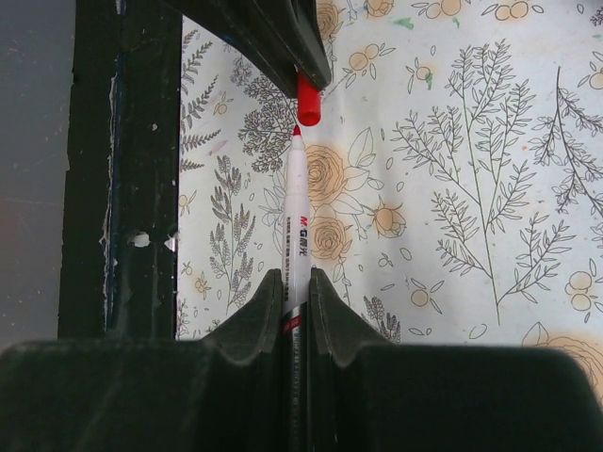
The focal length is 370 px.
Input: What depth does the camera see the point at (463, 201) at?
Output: Its depth is about 20.4 centimetres.
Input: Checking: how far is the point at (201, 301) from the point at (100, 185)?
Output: 13.9 centimetres or so.
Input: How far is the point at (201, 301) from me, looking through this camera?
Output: Maybe 25.9 centimetres.
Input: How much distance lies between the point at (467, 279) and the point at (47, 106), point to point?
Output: About 38.6 centimetres.
